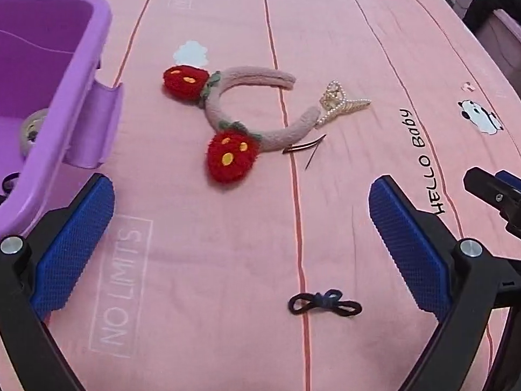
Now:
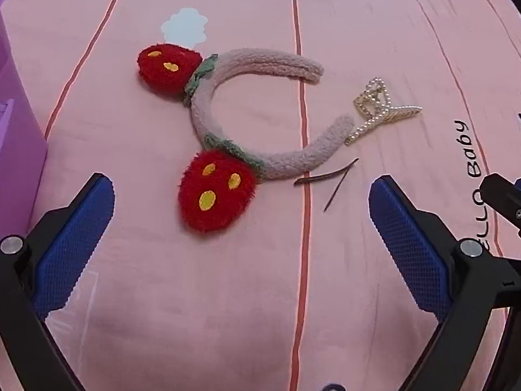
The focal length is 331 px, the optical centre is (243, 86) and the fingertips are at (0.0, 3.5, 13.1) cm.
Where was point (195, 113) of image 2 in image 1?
[210, 110]
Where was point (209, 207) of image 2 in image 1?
[229, 163]
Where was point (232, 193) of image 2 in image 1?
[244, 154]
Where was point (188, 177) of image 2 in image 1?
[212, 146]
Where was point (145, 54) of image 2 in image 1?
[168, 72]
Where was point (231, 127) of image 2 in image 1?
[236, 117]
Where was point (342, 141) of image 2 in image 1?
[313, 125]
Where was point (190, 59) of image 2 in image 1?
[202, 74]
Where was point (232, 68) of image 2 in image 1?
[230, 81]
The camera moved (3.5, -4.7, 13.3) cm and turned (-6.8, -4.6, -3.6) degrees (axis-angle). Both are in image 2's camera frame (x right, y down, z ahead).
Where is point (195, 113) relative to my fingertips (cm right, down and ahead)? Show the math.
Match in image 1: (210, 110)
Lens distortion: small
With the camera's turn undone = (210, 110) rotated by (6.8, 4.6, 3.6) degrees = (237, 69)
Disparity in y = 69 − 113 = -44 px
Pixels from centre = 69 − 86 = -17 px
Depth = (focal length × move down − pixels from centre × move ahead) / disparity = (331 × (-4.7) − (-17) × 13.3) / (-44) = (-1555.7 − (-226.1)) / (-44) = -1329.6 / (-44) = 30.2 cm
Right of the camera = (x − centre x) × depth / focal length = (195 − 243) × 30.2 / 331 = -4.4 cm
Down from the camera = (y − centre y) × depth / focal length = (113 − 86) × 30.2 / 331 = 2.5 cm
From the fingertips = (right, down, depth) − fingertips = (-4.4, 2.5, 30.2) − (0.0, 3.5, 13.1) = (-4.4, -1.0, 17.1) cm
Between the fingers? no
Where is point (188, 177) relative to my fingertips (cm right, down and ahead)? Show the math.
Match in image 1: (212, 146)
Lens distortion: small
With the camera's turn undone = (212, 146) rotated by (6.8, 4.6, 3.6) degrees = (237, 105)
Disparity in y = 105 − 177 = -72 px
Pixels from centre = 105 − 86 = 19 px
Depth = (focal length × move down − pixels from centre × move ahead) / disparity = (331 × (-4.7) − 19 × 13.3) / (-72) = (-1555.7 − 252.7) / (-72) = -1808.4 / (-72) = 25.1 cm
Right of the camera ≈ -4.3 cm
Down from the camera ≈ 7.2 cm
From the fingertips = (right, down, depth) − fingertips = (-4.3, 7.2, 25.1) − (0.0, 3.5, 13.1) = (-4.3, 3.7, 12.0) cm
Between the fingers? no
